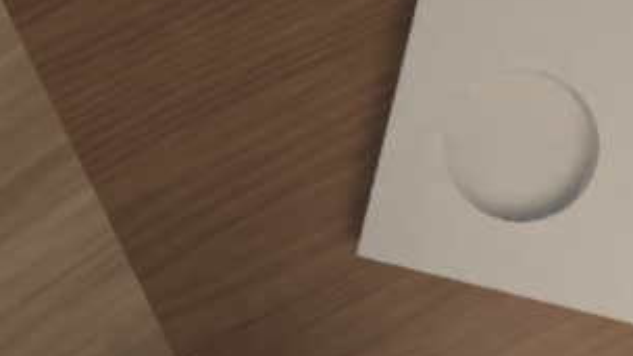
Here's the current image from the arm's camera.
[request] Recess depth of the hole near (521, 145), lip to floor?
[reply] 10 millimetres
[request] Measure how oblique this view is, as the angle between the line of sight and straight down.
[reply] 7°
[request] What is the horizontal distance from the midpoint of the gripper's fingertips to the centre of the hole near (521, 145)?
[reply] 71 millimetres
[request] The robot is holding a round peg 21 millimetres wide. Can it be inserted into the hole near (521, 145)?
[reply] yes
